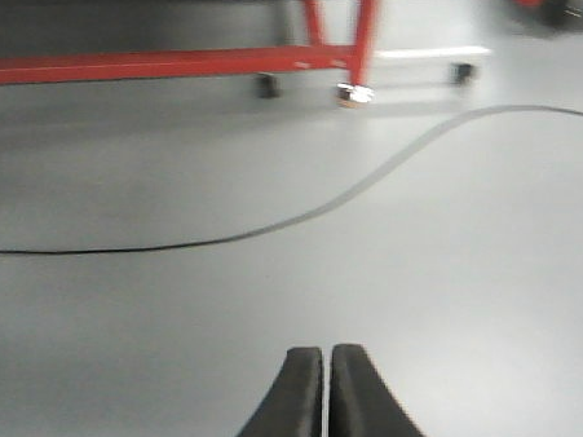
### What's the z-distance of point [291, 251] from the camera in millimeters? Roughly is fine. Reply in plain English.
It's roughly 1298 mm from the lens.

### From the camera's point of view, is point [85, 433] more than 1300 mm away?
No

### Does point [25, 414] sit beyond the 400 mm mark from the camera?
Yes

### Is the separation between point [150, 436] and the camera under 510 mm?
No

